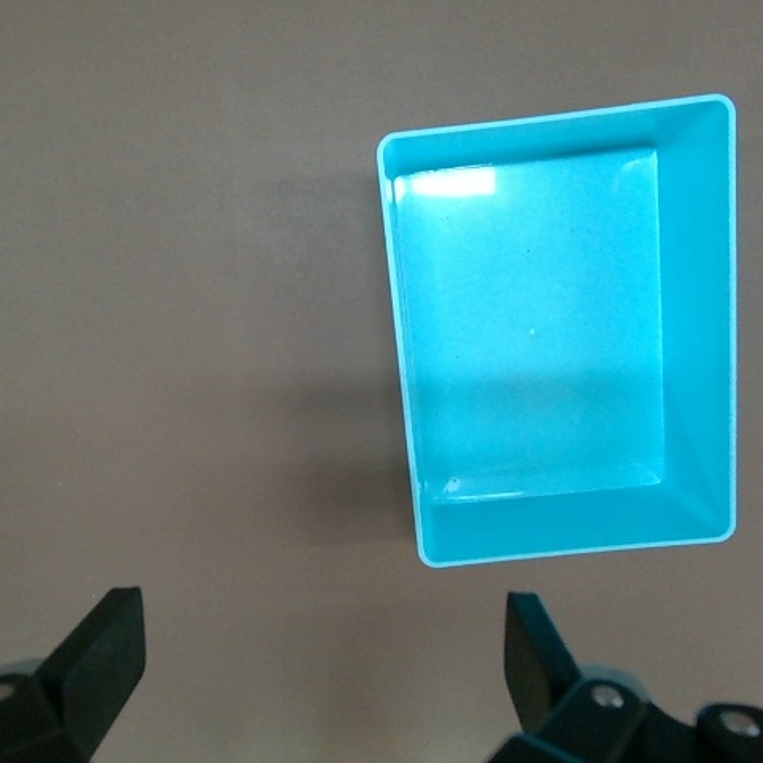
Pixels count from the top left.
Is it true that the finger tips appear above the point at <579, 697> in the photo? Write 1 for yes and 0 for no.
1.
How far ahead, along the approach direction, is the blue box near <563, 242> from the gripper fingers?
37.4 cm.
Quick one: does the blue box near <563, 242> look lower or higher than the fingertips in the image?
Higher.
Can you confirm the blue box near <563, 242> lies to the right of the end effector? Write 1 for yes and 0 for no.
1
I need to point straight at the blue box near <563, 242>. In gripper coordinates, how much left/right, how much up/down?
17.8 cm to the right; 13.7 cm up.
